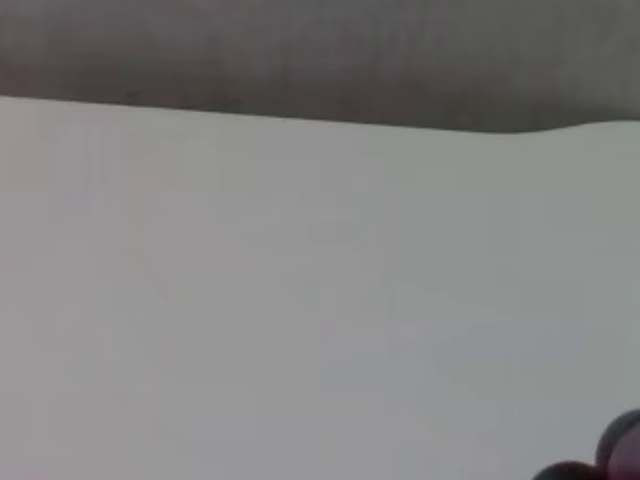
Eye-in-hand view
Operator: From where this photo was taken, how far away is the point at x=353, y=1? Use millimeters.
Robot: About 546 mm
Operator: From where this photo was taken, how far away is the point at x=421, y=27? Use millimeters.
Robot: About 541 mm
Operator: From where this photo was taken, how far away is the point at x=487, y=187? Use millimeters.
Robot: About 491 mm
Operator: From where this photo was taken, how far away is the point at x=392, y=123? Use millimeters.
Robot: About 569 mm
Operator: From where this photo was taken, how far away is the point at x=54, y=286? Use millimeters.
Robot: About 446 mm
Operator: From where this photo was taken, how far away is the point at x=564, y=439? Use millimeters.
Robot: About 354 mm
